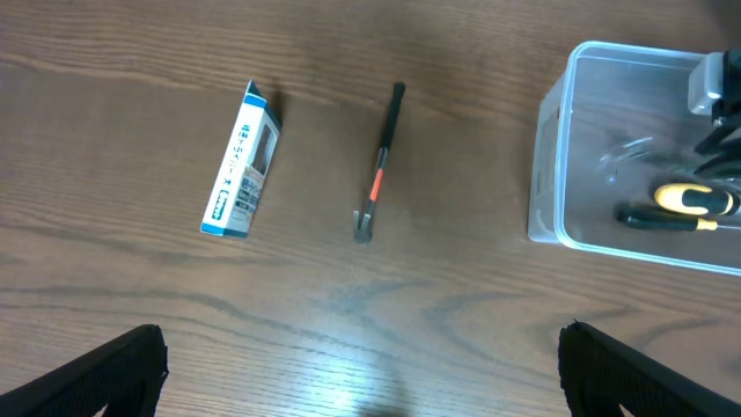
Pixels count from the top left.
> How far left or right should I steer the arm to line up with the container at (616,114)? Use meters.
Looks like 0.272 m to the right.
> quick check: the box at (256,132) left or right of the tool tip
The box at (256,132)? left.
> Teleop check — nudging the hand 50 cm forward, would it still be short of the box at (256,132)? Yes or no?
No
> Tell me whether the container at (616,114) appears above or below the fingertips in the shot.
In the shot, the container at (616,114) is above the fingertips.
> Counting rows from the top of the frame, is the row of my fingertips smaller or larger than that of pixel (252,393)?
The row number is smaller for the fingertips.
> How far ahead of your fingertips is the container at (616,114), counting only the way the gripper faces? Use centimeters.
35.1 cm ahead.
